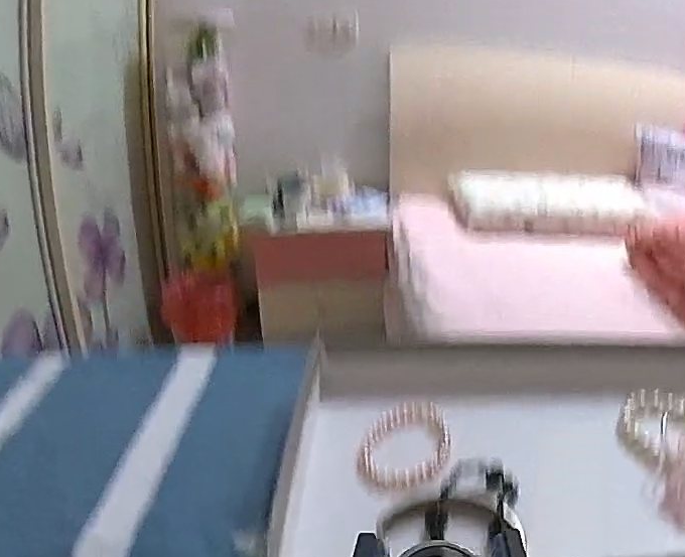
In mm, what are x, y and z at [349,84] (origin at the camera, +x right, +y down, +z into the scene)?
(7, -711, 2199)

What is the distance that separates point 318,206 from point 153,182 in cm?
63.9

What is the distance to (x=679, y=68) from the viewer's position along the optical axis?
2.119 m

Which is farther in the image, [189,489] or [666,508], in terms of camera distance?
[189,489]

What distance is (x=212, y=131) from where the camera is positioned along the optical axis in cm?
206.4

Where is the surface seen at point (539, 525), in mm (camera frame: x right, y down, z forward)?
(91, 114, 262)

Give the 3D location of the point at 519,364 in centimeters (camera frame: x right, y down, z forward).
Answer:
(11.3, 5.4, 38.5)

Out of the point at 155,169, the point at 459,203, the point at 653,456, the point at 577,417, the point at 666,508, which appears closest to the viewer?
the point at 666,508

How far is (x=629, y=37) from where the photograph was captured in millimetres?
2099

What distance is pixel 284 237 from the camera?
2023mm

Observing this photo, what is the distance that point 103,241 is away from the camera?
5.930 ft

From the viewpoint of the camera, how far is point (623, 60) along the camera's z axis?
6.986ft

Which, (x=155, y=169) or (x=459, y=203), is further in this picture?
(x=155, y=169)

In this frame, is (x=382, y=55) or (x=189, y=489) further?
(x=382, y=55)

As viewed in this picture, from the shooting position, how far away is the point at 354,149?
2267 millimetres

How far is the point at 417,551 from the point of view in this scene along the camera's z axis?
0.120m

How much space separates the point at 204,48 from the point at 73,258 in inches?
33.84

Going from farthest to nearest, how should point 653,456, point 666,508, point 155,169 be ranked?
point 155,169
point 653,456
point 666,508

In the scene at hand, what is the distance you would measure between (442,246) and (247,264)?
751 millimetres

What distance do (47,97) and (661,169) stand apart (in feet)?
6.563

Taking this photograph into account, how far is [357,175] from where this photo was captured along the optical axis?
229.2cm

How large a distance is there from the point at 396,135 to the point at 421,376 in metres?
1.888

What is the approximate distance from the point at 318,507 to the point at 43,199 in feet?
4.648
